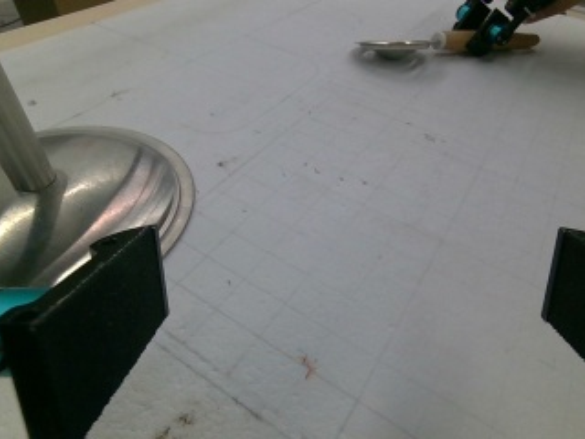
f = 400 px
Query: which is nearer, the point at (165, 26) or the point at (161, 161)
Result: point at (161, 161)
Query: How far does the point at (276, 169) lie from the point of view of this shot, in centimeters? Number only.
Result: 24.6
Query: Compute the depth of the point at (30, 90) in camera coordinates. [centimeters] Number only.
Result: 30.0
